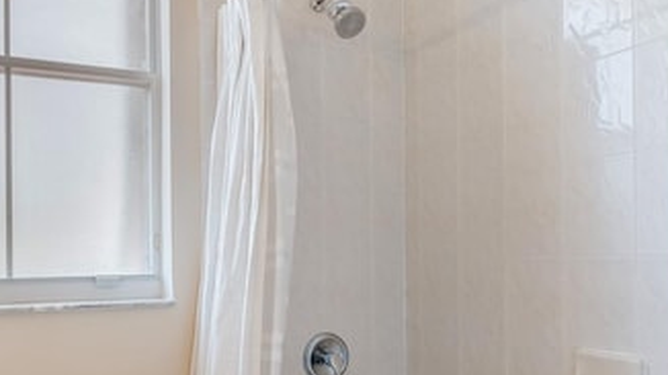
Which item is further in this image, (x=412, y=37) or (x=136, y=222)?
(x=412, y=37)

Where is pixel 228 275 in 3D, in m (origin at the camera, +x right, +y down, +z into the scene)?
(-0.28, 0.23, 1.43)

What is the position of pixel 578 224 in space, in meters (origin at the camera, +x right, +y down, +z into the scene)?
(0.60, 0.10, 1.51)

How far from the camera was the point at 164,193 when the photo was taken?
1.66 meters

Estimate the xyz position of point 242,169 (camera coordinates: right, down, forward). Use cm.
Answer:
(-24, -4, 146)

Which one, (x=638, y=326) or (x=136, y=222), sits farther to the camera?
(x=136, y=222)

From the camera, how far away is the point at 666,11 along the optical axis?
1.37 m

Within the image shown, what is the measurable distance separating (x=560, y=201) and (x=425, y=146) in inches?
21.9

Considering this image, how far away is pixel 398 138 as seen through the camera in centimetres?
209

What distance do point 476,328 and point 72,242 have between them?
4.08 ft

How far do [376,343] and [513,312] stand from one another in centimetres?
51

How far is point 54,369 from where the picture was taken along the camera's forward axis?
1.41 metres

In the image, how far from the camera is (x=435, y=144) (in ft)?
6.46

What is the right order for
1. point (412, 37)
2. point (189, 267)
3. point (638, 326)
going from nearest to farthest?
1. point (638, 326)
2. point (189, 267)
3. point (412, 37)

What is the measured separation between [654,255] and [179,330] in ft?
4.00

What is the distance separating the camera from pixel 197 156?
5.53 ft

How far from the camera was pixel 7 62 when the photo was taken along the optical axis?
1531mm

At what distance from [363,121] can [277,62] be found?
59 centimetres

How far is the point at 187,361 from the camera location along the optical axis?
5.23ft

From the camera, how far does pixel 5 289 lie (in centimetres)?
144

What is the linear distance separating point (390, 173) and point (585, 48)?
726mm

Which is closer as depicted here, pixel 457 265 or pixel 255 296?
pixel 255 296

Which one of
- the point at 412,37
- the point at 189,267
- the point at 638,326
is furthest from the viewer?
the point at 412,37
